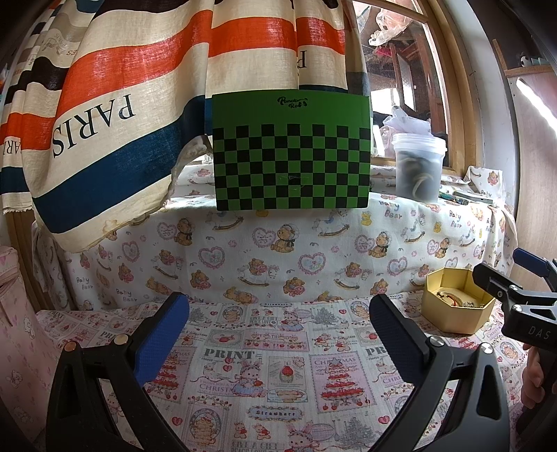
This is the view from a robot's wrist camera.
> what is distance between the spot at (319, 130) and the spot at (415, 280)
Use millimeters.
around 274 mm
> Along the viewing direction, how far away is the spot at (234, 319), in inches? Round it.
around 10 in
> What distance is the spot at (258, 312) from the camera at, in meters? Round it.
around 0.27 m
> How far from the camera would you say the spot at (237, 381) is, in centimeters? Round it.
around 16 cm
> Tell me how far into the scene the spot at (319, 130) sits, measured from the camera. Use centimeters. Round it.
around 20 cm
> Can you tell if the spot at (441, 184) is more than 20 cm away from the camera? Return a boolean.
true
